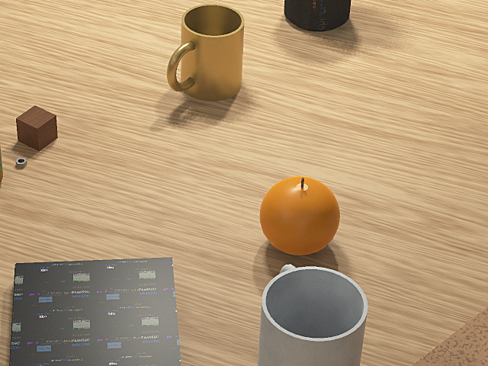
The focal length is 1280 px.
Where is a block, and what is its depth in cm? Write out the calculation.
Position in the image: (36, 128)
Endpoints: (16, 118), (57, 137)
Span in pixels = sqrt((57 - 16)^2 + (137 - 118)^2) = 45 px
Physical span: about 4.7 cm
Depth = focal length * physical span / span in pixels = 1280 * 4.7 / 45 = 133.7 cm
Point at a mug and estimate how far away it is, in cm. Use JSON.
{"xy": [209, 55], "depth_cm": 133.3}
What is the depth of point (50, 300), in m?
1.100
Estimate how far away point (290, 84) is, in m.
1.400
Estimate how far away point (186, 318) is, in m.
1.116
